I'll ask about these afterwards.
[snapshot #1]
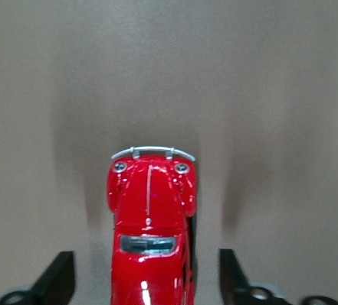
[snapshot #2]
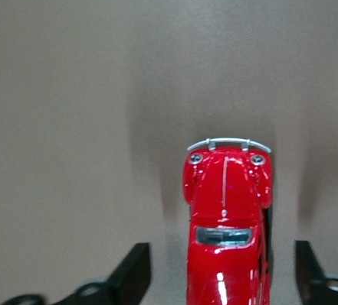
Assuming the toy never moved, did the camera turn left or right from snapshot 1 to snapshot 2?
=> left
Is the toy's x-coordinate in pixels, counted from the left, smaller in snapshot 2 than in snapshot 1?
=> no
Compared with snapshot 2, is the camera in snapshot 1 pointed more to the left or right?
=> right
